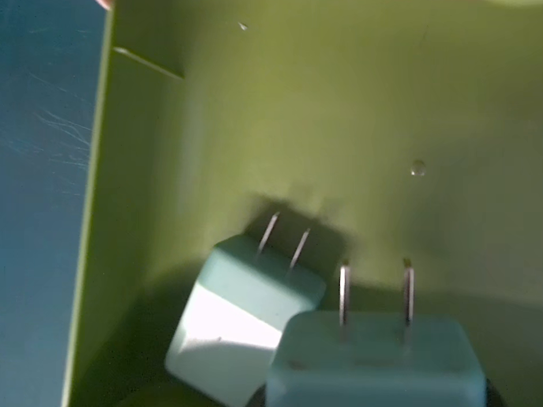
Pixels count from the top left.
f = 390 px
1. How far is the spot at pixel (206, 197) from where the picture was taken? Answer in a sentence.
By my estimate, the spot at pixel (206, 197) is 16.8 cm from the camera.
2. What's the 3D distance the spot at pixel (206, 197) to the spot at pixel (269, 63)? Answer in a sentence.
The segment joining the spot at pixel (206, 197) and the spot at pixel (269, 63) has a length of 5.7 cm.
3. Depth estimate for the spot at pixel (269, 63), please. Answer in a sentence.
The picture puts the spot at pixel (269, 63) at a depth of 15.8 cm.
